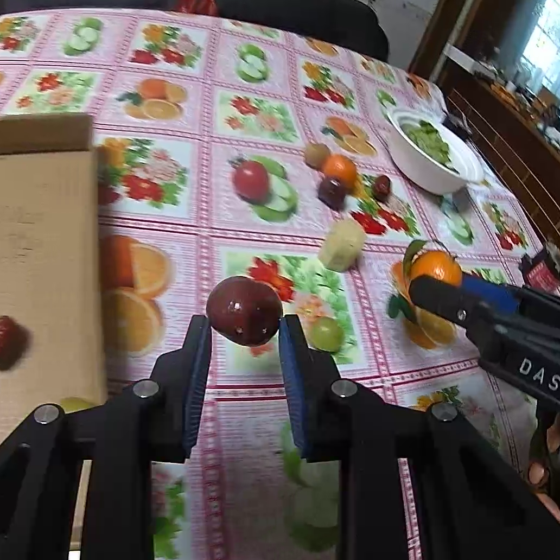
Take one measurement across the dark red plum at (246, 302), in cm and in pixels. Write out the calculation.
Real size ~ 2.5 cm
Opposite edges: (233, 342), (254, 279)
Apparent size = sqrt((254 - 233)**2 + (342 - 279)**2) = 66 px
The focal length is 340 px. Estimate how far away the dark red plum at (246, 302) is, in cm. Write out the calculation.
Distance from the camera = focal length * real size / apparent size = 340 * 2.5 / 66 = 12.9 cm
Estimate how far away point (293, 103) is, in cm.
42.0
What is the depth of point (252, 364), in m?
0.193
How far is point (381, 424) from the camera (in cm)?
6.3
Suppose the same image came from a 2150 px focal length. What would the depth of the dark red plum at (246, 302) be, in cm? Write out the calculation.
Distance from the camera = focal length * real size / apparent size = 2150 * 2.5 / 66 = 81.4 cm
